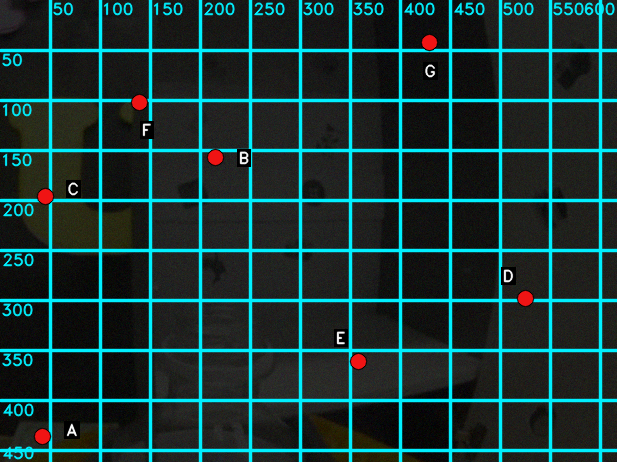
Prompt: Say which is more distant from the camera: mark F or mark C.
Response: mark C

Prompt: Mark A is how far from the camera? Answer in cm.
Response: 55.4cm

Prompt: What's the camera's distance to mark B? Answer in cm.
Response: 63.2cm

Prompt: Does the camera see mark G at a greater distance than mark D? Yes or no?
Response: yes

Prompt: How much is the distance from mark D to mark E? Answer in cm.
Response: 21.1cm

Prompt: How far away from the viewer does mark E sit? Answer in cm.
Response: 51.8cm

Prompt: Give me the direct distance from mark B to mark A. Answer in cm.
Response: 58.0cm

